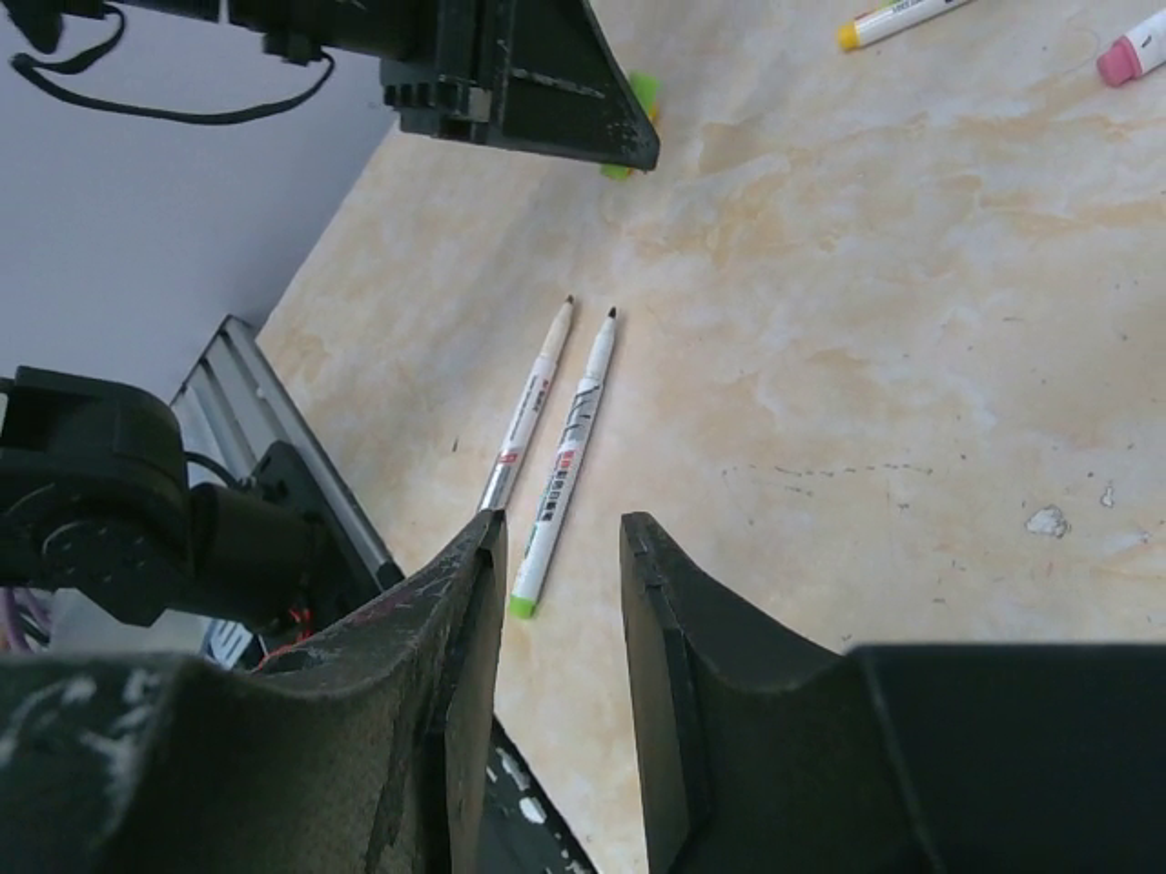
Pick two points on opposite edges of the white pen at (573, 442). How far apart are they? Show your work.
Real size ≈ 13.4 cm
Opposite edges: (518, 616), (615, 311)
Apparent size = sqrt((615 - 518)^2 + (616 - 311)^2) = 320 px
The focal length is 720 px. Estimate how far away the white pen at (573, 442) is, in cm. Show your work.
Depth = focal length * real size / apparent size = 720 * 13.4 / 320 = 30.1 cm
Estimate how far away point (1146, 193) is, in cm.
19.7
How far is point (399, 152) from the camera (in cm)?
51.1
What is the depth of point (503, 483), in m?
0.305
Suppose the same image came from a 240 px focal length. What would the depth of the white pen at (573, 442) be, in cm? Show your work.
Depth = focal length * real size / apparent size = 240 * 13.4 / 320 = 10.1 cm
